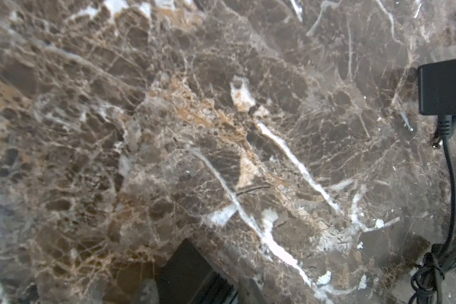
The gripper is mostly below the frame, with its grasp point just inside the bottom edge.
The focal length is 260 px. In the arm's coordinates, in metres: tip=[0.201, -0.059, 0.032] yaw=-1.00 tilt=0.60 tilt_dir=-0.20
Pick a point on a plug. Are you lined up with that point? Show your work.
Plug: at (455, 82)
Spot straight below the gripper: (194, 298)
Error right in the picture ≈ 0.193 m
Error up in the picture ≈ 0.085 m
Picture right, in the arm's axes = (cos(yaw), sin(yaw)) = (cos(-1.00), sin(-1.00)) = (0.540, -0.841)
Picture up, in the arm's axes = (-sin(yaw), cos(yaw)) = (0.841, 0.540)
Move = error right × picture right + error up × picture up = 0.193 × (0.540, -0.841) + 0.085 × (0.841, 0.540) = (0.176, -0.116) m
Goal = tip + move = (0.201, -0.059) + (0.176, -0.116) = (0.377, -0.175) m
Length of the move = √(0.176² + (-0.116)²) = 0.211 m
Lined up (within 0.02 m)? 0.211 ≥ 0.02, so no
